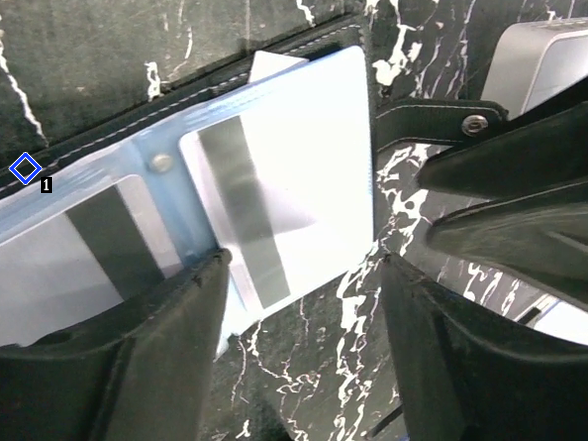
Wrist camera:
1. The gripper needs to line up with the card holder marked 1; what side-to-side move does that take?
My estimate is 0.063 m left.
